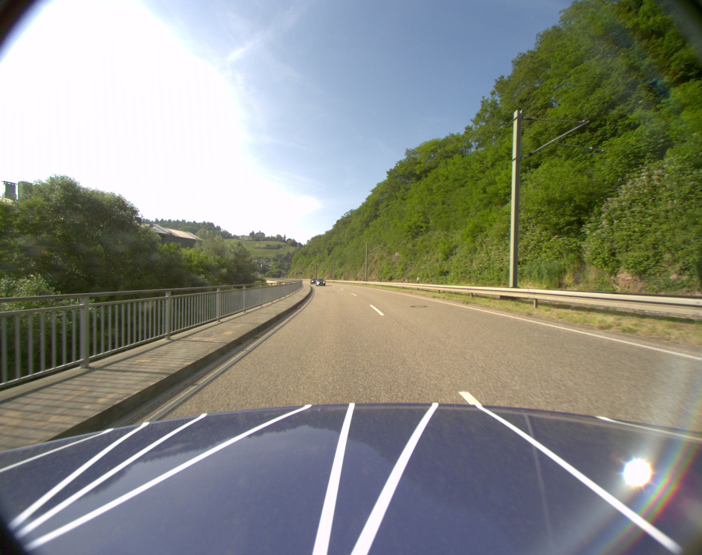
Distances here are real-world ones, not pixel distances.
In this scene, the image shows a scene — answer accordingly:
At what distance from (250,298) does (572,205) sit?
19.1 metres

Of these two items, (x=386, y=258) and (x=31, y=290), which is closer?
(x=31, y=290)

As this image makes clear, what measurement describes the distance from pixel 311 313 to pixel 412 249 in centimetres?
3591

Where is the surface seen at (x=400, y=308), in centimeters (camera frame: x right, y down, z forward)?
(238, 141, 1216)

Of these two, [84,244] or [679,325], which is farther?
[84,244]

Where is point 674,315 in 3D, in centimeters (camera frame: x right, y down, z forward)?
(623, 68, 477)

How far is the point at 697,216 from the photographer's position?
10.5 metres

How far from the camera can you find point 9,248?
19137 mm

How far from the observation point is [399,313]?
35.2 ft

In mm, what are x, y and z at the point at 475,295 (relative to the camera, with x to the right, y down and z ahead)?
(6387, 809, 12774)

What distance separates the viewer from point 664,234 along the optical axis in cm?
1119

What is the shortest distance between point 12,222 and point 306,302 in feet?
79.0

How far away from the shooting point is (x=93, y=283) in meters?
22.9

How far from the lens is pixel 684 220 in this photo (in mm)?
10265

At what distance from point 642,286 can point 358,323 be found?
13721 millimetres

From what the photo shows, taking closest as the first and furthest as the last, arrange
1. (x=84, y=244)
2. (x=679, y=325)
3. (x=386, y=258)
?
(x=679, y=325), (x=84, y=244), (x=386, y=258)

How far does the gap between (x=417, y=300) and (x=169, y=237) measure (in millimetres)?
89563

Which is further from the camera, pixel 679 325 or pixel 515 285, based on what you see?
pixel 515 285

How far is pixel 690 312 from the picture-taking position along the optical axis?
4590 mm

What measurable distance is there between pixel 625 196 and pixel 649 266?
4.27 metres

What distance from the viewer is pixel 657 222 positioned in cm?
1163

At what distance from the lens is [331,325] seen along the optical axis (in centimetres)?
900

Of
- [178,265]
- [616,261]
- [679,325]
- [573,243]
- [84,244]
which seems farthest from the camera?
[178,265]
